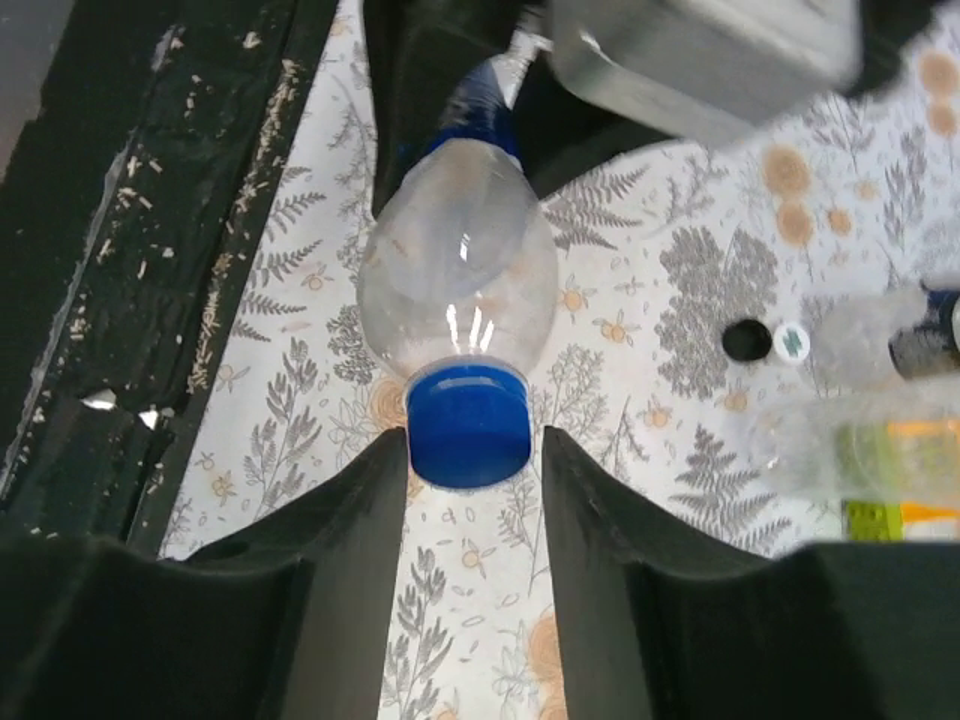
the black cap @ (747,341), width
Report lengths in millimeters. 32 millimeters
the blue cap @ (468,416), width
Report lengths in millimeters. 29 millimeters
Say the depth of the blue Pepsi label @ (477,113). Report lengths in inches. 7.6 inches
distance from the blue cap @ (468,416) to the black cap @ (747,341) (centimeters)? 32.2 centimeters
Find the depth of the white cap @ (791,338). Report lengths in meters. 0.395 meters
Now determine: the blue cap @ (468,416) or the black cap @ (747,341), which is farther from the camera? the black cap
